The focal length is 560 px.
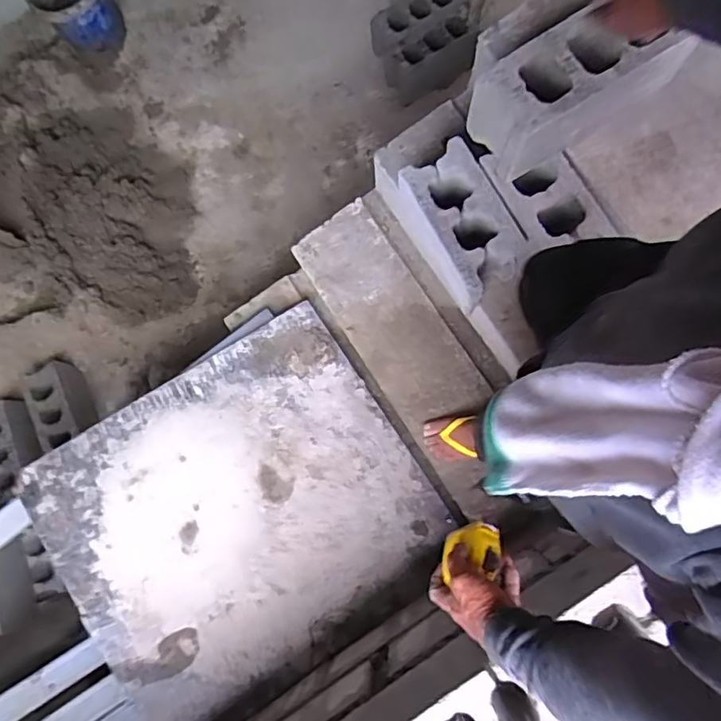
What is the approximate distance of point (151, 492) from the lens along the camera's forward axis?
64.93 inches

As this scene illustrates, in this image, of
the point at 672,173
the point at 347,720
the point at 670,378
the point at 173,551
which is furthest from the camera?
the point at 173,551

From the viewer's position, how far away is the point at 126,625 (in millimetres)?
1574

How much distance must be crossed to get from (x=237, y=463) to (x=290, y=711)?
666 millimetres

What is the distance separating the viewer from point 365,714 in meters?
1.03

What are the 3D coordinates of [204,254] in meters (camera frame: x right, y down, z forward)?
(-0.718, -0.488, 2.557)

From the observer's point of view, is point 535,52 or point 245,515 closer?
point 535,52

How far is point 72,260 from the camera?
2.55 metres

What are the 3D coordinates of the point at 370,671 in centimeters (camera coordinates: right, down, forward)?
(2.3, 70.4, 126.2)

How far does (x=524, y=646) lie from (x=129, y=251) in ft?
8.40

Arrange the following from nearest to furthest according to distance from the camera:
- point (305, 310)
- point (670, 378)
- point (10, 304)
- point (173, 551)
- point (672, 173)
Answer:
1. point (670, 378)
2. point (672, 173)
3. point (173, 551)
4. point (305, 310)
5. point (10, 304)

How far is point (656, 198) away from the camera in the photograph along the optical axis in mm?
1219

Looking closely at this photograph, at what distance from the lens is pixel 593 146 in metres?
1.24

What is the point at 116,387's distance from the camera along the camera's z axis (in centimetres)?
264.7

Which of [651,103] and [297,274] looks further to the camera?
[297,274]

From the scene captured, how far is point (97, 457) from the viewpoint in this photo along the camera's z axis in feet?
5.50

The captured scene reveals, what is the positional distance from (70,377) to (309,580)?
1.58m

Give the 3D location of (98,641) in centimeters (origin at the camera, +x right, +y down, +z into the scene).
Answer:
(-73.2, 78.6, 155.6)

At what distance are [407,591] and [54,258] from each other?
7.043 ft

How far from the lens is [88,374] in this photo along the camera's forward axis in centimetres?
260.7

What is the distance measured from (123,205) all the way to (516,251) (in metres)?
2.06

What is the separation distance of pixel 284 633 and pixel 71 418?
1.51m

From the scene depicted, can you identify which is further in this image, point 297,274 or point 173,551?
point 297,274
